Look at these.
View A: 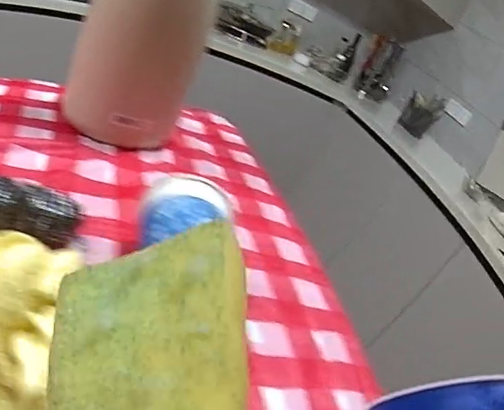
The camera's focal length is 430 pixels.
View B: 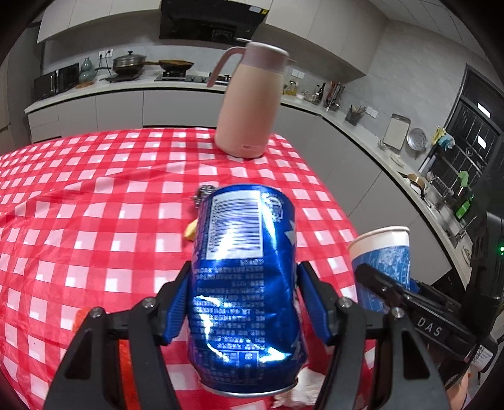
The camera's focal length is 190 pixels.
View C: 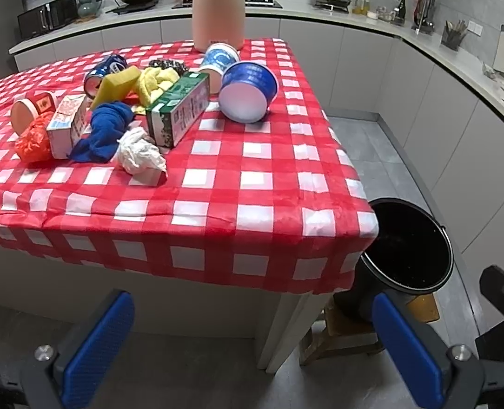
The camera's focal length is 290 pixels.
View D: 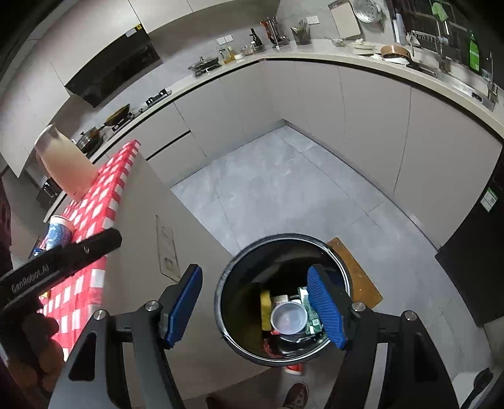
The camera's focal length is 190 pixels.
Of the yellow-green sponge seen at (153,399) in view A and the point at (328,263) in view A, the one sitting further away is the point at (328,263) in view A.
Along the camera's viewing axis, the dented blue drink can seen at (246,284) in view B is 9 cm out.
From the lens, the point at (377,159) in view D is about 93 cm away.
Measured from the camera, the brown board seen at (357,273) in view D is 49 cm away.
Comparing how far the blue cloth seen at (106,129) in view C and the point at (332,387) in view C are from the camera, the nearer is the blue cloth seen at (106,129) in view C.
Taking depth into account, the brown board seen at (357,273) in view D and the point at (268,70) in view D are 170 cm apart.
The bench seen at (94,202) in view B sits 24 cm from the camera.
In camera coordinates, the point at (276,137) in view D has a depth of 181 cm.
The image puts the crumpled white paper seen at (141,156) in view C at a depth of 29 cm.
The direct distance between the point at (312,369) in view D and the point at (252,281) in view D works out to 68 cm.
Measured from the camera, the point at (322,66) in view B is 169 cm away.
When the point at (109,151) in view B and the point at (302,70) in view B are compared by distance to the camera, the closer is the point at (109,151) in view B.
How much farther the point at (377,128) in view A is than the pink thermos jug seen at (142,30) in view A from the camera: 143 cm.
